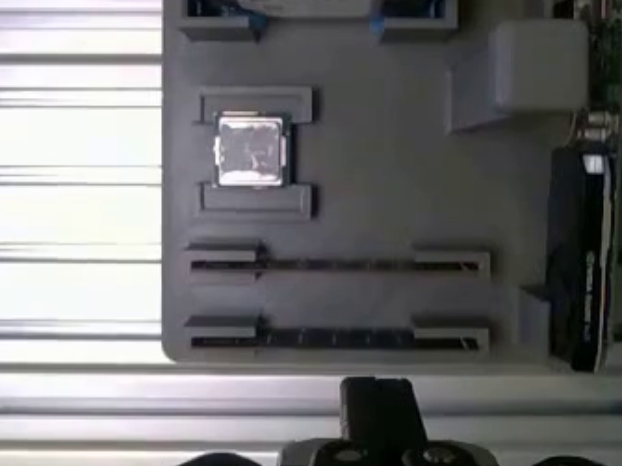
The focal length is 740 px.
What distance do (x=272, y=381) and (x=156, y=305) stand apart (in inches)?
2.75

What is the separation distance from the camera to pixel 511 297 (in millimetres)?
366

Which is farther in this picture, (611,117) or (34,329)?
(34,329)

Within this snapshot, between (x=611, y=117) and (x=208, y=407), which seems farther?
(x=208, y=407)

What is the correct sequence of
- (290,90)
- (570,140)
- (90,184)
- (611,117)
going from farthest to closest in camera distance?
(90,184) → (290,90) → (570,140) → (611,117)

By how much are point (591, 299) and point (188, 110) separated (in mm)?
203

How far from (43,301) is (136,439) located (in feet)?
0.28

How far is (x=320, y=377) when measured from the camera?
0.38 meters

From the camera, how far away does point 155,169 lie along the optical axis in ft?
1.21

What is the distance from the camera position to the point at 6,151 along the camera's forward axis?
37.1 centimetres

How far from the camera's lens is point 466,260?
345 mm

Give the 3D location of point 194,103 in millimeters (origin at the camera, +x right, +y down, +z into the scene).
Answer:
(-57, -63, 353)

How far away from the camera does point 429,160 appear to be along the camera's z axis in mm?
360

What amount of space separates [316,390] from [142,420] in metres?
0.09

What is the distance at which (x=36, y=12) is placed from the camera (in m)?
0.36

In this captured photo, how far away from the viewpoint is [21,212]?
37.4 centimetres

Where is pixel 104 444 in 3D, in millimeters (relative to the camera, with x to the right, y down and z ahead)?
(-105, 107, 385)

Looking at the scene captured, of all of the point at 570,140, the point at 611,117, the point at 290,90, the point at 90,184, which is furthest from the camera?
the point at 90,184

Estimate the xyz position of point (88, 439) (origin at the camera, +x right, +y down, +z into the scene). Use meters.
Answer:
(-0.114, 0.105, 0.385)

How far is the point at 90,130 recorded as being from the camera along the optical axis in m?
0.37

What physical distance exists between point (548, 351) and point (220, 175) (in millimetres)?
171

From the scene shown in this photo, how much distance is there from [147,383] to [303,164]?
13.7 cm

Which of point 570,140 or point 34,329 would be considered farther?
point 34,329
